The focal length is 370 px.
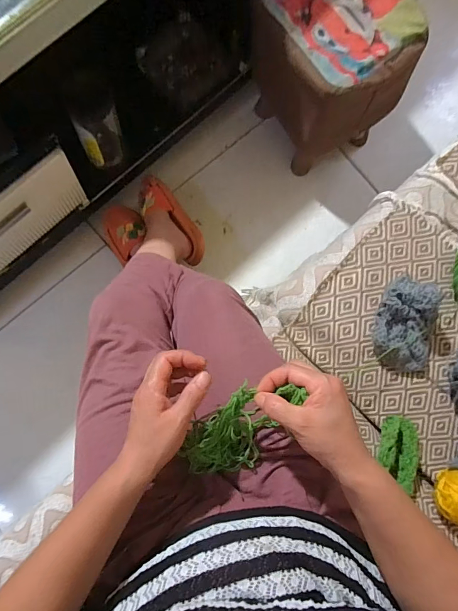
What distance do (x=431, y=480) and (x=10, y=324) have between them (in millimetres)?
883

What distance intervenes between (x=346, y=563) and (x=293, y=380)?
0.176 meters

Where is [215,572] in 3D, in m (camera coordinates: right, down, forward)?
(-0.012, 0.232, 0.282)

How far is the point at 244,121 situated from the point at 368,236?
57.2 centimetres

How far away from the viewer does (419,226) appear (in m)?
0.549

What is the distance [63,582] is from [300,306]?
1.402ft

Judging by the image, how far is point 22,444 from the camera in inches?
33.01

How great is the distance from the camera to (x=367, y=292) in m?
0.525

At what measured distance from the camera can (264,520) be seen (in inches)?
12.72

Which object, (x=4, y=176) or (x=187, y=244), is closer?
(x=4, y=176)

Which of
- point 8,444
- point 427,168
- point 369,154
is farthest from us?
point 369,154

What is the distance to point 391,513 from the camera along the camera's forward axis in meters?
0.283

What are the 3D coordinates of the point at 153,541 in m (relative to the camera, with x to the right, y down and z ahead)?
(-0.079, 0.245, 0.343)

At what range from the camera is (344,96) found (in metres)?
0.758

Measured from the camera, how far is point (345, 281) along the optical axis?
0.532 metres

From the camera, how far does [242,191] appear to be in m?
0.970

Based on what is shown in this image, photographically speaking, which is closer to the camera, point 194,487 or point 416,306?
point 194,487

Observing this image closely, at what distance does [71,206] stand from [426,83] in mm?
931

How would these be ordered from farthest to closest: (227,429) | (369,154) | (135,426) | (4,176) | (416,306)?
1. (369,154)
2. (4,176)
3. (416,306)
4. (227,429)
5. (135,426)

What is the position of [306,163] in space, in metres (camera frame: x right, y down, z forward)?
(0.184, -0.318, 0.991)

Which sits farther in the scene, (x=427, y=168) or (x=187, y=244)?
(x=187, y=244)

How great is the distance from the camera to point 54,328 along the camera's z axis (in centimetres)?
91.2

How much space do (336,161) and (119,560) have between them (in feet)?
3.169
